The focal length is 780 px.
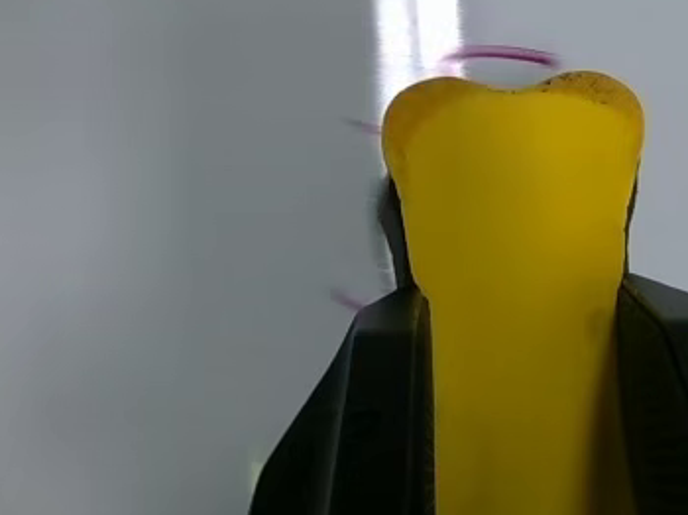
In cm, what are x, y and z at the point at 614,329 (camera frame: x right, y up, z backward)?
(3.3, -0.9, -9.1)

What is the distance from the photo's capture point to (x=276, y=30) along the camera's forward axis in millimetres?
122

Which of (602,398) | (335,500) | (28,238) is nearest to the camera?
(335,500)

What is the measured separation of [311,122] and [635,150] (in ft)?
0.161

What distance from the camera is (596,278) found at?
0.092m

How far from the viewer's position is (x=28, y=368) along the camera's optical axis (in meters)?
0.116

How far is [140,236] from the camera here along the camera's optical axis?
11.8cm

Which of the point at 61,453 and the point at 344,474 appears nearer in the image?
the point at 344,474

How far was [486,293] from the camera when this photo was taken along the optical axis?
0.091 m

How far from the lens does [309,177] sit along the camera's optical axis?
0.119 m

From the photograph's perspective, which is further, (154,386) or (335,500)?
(154,386)

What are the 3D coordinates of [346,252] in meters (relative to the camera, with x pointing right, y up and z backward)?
(0.001, 0.001, -0.117)

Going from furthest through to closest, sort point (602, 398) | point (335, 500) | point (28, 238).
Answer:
1. point (28, 238)
2. point (602, 398)
3. point (335, 500)

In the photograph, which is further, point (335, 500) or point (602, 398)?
point (602, 398)

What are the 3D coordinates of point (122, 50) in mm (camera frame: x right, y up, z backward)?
(-33, 32, -122)

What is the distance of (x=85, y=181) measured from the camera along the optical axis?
11.9cm

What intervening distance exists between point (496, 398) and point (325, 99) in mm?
55

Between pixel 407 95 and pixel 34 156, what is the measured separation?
58mm

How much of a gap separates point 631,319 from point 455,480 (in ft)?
0.091

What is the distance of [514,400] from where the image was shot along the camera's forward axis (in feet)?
0.295

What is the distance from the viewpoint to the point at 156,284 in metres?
0.117

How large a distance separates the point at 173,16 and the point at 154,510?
0.073 metres
